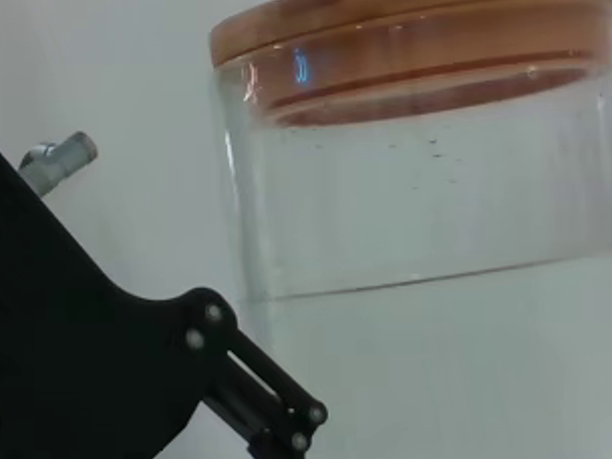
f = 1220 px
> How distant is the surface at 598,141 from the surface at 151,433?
18.4 cm
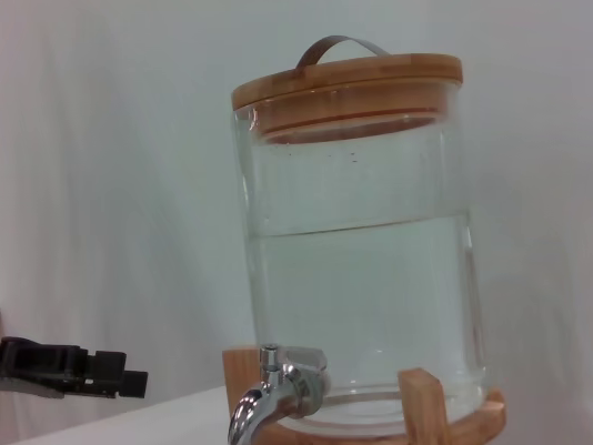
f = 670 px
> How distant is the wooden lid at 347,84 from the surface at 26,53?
125.2 cm
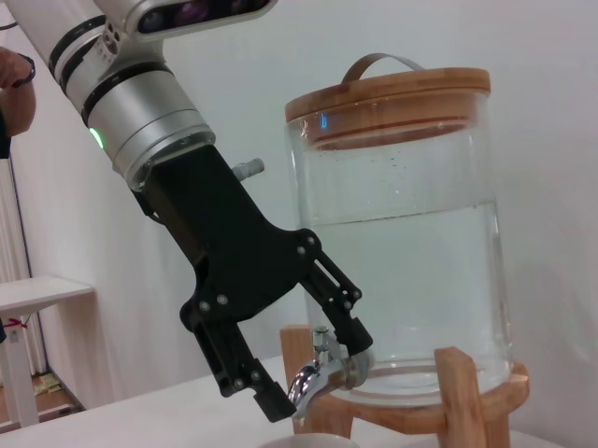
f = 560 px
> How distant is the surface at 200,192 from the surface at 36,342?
296.6 cm
